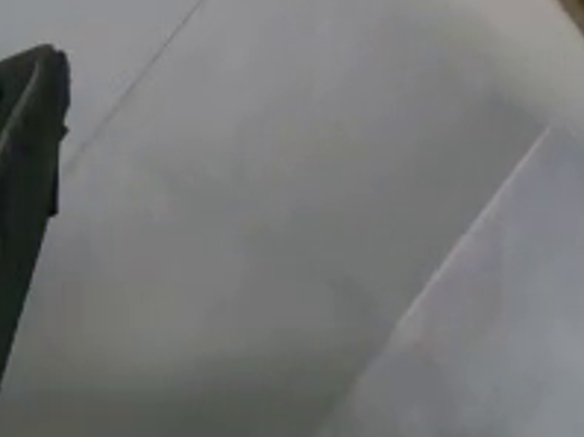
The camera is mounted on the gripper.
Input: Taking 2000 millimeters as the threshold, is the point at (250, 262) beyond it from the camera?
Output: Nope.
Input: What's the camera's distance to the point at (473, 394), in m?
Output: It's 0.876 meters away.
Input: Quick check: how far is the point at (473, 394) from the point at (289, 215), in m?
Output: My estimate is 0.265 meters.
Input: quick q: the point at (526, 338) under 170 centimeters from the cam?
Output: Yep.
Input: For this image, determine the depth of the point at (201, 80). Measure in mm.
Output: That's 643 millimeters.
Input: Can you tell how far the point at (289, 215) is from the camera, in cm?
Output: That's 74.3 centimeters.
